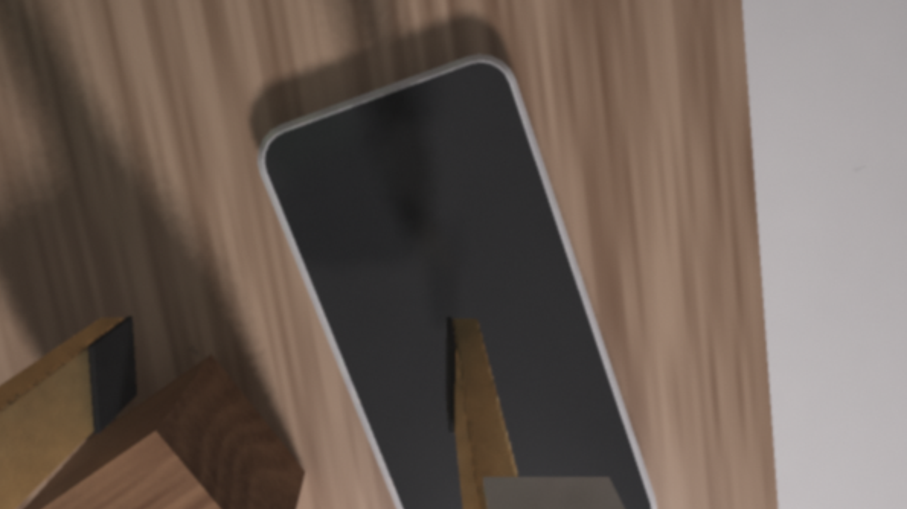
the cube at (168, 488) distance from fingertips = 3.6 centimetres
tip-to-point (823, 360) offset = right 14.5 centimetres / down 1.6 centimetres / forward 3.6 centimetres
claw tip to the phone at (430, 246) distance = 4.4 centimetres
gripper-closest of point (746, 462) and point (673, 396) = point (673, 396)
